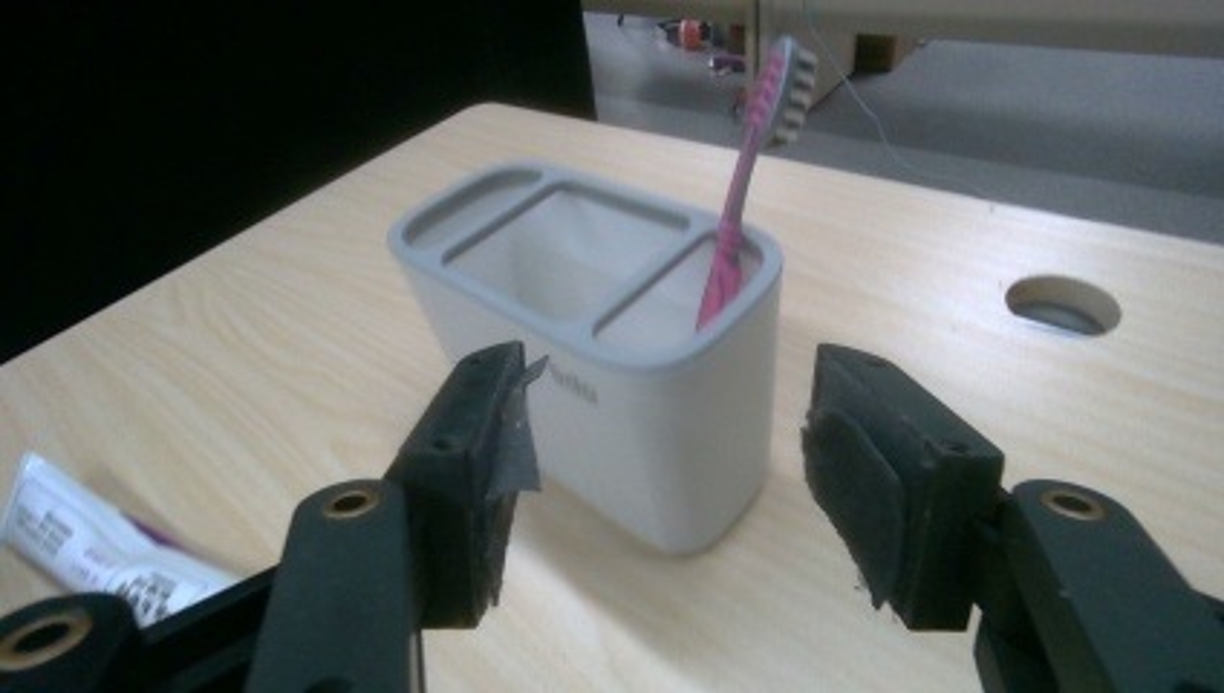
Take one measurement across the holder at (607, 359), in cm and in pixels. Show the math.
True size ≈ 14.1 cm
Edges: (419, 300), (770, 408)
Apparent size = √((770 − 419)² + (408 − 300)²) = 367 px
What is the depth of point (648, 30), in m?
2.593
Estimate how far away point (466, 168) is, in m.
0.540
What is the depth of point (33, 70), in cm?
75.2
